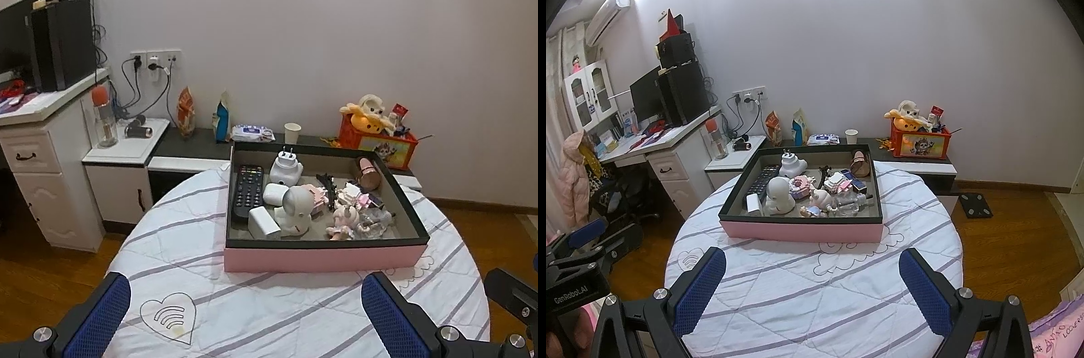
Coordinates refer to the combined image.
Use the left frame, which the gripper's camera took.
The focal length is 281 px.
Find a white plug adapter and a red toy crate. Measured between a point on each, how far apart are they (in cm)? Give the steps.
White plug adapter: at (286, 166), depth ≈ 45.8 cm
Red toy crate: at (377, 140), depth ≈ 108.2 cm
Offset in the image plane ≈ 53.4 cm
Depth offset = 108.2 - 45.8 = 62.4 cm
Distance = √(offset in the image plane² + depth offset²) = √(53.4² + 62.4²) = 82.1 cm
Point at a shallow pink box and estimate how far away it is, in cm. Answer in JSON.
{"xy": [324, 259], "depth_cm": 33.3}
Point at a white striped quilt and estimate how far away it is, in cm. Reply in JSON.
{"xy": [273, 349], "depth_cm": 26.5}
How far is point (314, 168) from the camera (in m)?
0.519
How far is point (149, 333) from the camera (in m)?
0.269
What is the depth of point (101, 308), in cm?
8.2
